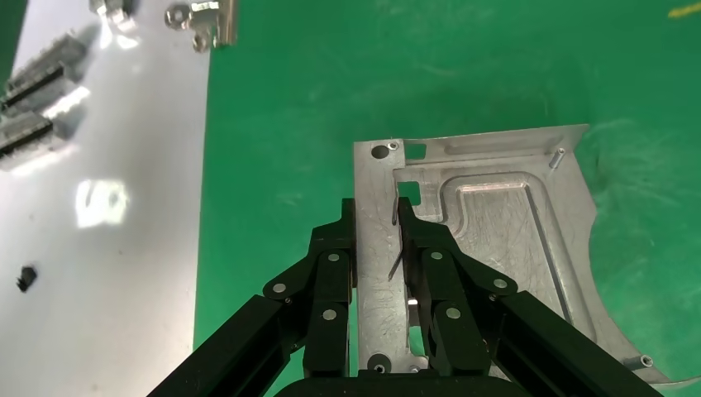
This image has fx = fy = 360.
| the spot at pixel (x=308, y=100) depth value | 0.266 meters |
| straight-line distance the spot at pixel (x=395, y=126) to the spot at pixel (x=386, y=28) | 0.082 meters |
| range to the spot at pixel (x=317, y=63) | 0.272 meters |
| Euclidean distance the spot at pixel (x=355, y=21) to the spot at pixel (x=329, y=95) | 0.065 meters |
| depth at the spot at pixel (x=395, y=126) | 0.245 meters |
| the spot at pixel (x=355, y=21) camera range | 0.275 meters |
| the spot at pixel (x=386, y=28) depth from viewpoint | 0.268 meters |
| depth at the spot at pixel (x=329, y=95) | 0.263 meters |
